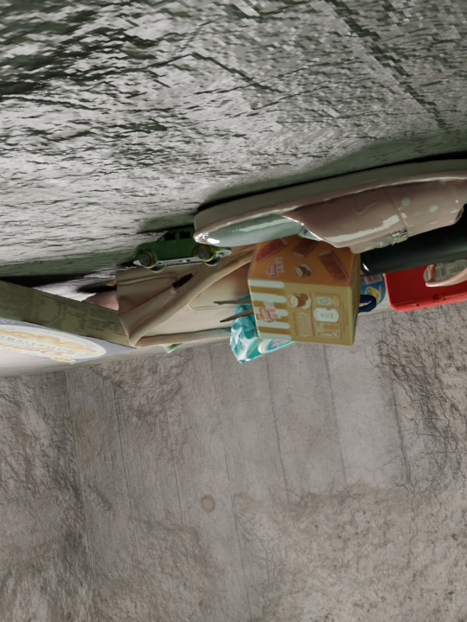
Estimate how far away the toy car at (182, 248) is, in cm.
73.5
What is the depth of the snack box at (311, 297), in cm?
75.4
